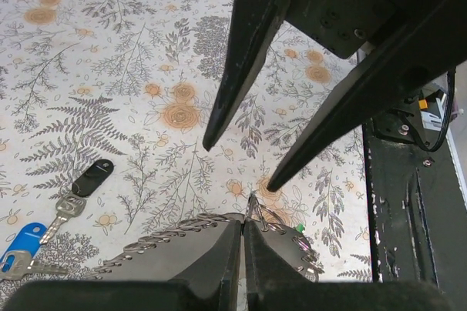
Forward gap along the gripper's pointing direction between gripper tips and the plain silver key located at [71, 205]?
Answer: about 87 millimetres
Is the plain silver key located at [71, 205] to your left, gripper-wise? (Y/N)
Answer: Y
